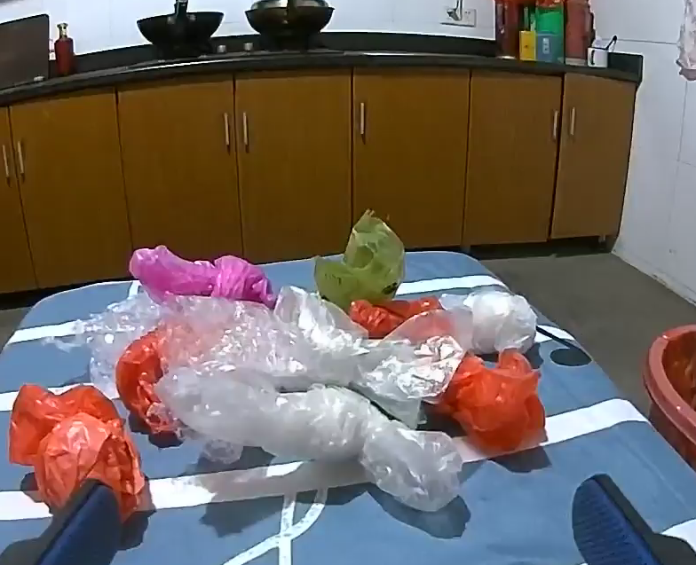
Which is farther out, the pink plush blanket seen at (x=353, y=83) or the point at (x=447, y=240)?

not in the image

